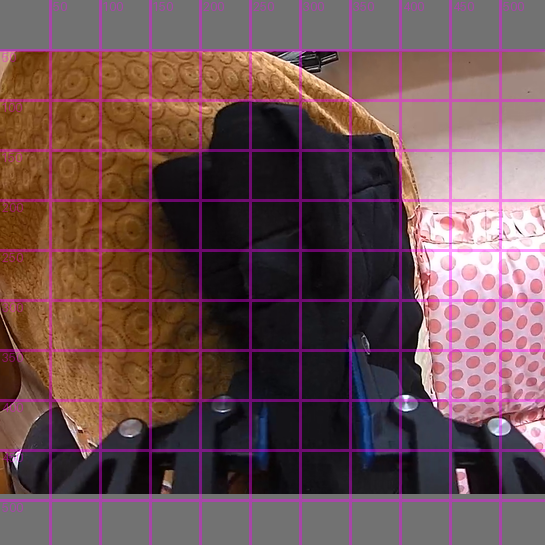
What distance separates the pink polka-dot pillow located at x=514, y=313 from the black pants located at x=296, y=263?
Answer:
Looks like 563 millimetres.
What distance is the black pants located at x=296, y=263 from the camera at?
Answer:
Close to 89 millimetres.
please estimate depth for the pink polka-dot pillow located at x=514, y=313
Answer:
Roughly 440 millimetres from the viewpoint.
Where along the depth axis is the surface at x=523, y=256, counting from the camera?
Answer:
I'd say 429 millimetres.
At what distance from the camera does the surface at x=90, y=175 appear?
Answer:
I'd estimate 77 millimetres.
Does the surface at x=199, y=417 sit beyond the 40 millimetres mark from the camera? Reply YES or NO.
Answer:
YES
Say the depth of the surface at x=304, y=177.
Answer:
86 millimetres, roughly.
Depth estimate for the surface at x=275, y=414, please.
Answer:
About 86 millimetres.
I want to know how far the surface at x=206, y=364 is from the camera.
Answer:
The surface at x=206, y=364 sits about 104 millimetres away.
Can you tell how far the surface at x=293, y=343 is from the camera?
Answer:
Estimated at 89 millimetres.
